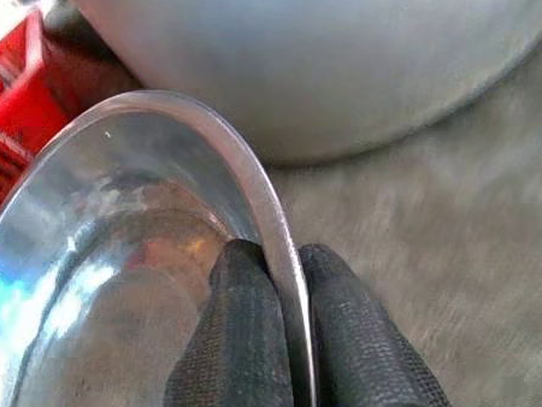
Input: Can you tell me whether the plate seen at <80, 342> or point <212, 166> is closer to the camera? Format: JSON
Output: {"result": "point <212, 166>"}
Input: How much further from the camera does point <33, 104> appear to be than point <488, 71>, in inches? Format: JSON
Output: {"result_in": 3.8}
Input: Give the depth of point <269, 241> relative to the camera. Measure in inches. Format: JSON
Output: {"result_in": 3.2}
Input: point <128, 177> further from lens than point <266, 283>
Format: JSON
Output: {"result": true}
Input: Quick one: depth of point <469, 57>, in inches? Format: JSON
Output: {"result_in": 6.5}
